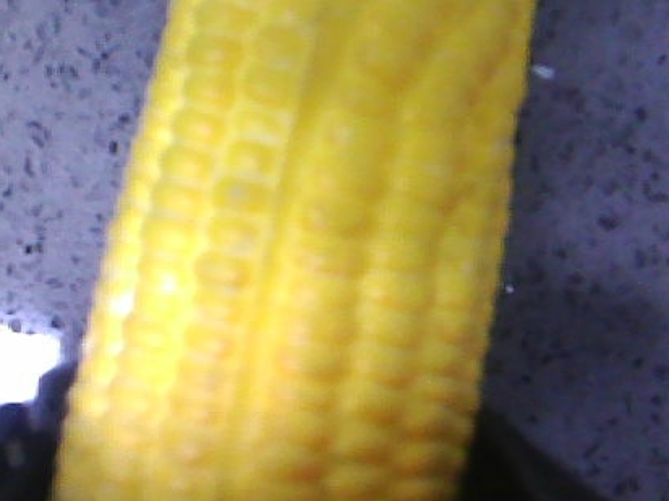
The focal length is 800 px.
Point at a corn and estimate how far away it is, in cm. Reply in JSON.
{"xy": [276, 394], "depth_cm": 8.1}
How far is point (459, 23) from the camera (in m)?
0.09
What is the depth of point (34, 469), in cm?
9.2
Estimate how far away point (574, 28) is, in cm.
12.5
